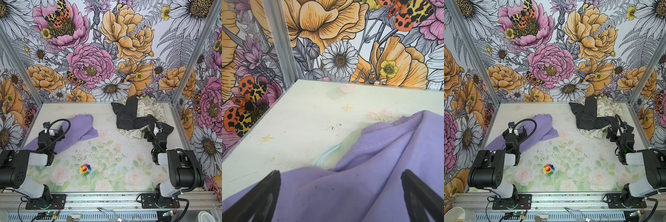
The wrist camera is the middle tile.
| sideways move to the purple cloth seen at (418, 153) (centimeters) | 10 to the right |
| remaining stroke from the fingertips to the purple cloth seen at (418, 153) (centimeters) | 6 |
